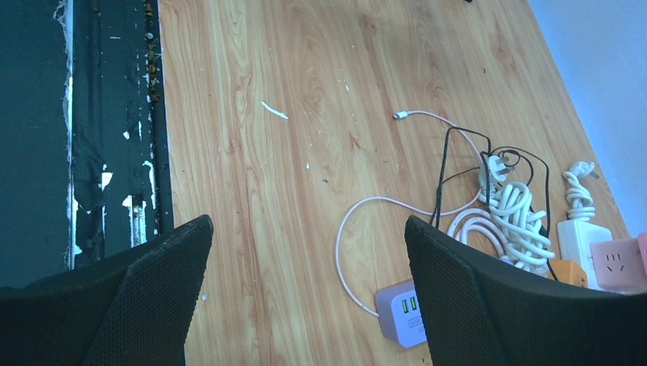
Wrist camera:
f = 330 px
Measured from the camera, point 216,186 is 311 mm away.
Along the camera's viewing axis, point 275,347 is 286 mm out.
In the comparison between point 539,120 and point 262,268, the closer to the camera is point 262,268.
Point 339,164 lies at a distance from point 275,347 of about 196 mm.
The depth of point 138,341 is 89 mm.
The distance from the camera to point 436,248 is 109 mm.
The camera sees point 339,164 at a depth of 372 mm.
